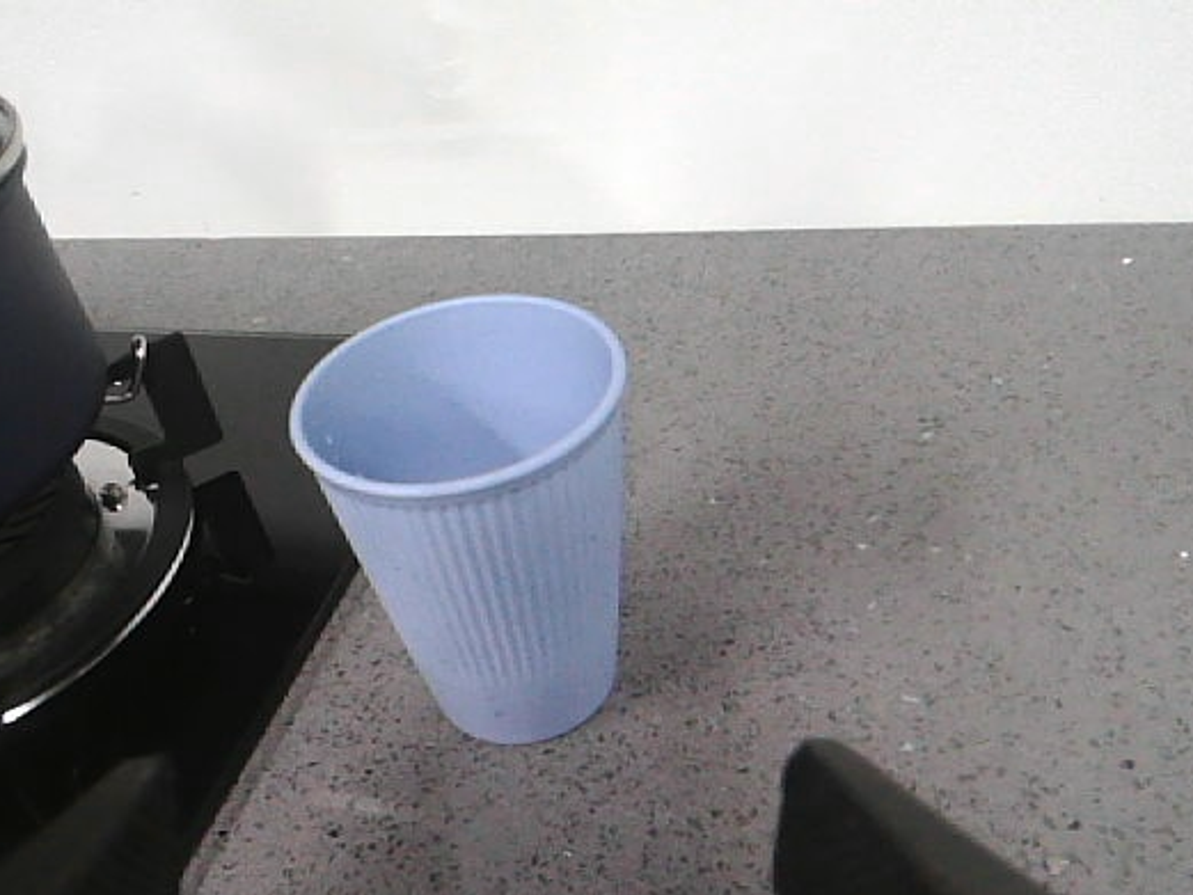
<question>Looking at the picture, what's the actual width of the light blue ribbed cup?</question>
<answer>2.8 inches.</answer>
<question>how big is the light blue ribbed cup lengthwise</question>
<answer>4.7 inches.</answer>
